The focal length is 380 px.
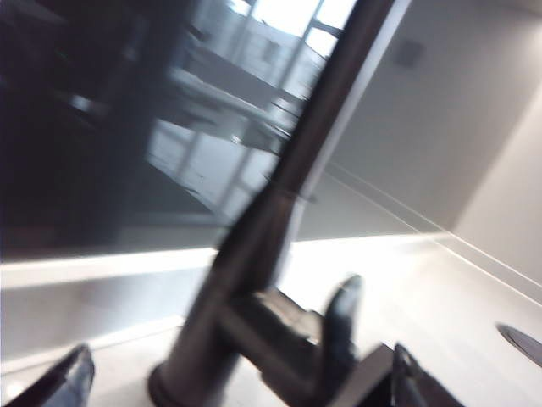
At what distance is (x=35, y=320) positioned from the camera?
0.671 ft

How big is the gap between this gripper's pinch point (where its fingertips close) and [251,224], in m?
0.110

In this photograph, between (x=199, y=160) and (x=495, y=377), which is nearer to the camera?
(x=199, y=160)

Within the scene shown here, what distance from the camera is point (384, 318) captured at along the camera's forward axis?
503 millimetres

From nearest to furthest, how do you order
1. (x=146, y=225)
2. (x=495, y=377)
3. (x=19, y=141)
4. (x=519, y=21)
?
(x=19, y=141), (x=146, y=225), (x=495, y=377), (x=519, y=21)

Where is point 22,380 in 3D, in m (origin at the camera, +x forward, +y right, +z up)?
(0.198, -0.132, -0.091)

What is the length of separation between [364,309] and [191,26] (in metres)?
0.402

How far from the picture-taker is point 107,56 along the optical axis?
0.185 meters

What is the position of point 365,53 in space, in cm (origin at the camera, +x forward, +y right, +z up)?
(18.0, 4.1, 7.0)

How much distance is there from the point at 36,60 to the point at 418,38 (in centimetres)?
42.5

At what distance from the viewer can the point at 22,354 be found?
0.206m

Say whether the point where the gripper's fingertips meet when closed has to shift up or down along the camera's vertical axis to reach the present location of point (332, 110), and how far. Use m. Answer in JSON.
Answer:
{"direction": "up", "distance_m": 0.084}

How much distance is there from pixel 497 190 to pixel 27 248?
1.301 m

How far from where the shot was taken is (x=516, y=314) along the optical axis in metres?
0.894

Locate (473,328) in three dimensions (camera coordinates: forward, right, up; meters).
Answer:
(0.648, 0.328, -0.208)

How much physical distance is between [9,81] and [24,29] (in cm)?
2.2

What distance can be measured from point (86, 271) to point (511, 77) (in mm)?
966

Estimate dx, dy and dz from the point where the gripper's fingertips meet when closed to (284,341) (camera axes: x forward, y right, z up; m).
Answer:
(0.096, 0.013, -0.030)

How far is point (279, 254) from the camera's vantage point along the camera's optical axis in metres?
0.205

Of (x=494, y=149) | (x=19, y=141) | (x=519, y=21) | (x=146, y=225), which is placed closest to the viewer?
(x=19, y=141)

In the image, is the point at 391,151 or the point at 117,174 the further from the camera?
the point at 391,151

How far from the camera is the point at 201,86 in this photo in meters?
0.234

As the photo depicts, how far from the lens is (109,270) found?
0.231 metres

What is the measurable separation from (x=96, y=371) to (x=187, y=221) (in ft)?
0.365

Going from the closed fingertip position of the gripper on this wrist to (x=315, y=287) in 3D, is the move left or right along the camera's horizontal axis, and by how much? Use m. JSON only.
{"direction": "right", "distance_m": 0.056}

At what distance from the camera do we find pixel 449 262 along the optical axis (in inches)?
43.48

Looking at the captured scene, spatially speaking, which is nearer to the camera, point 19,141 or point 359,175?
point 19,141
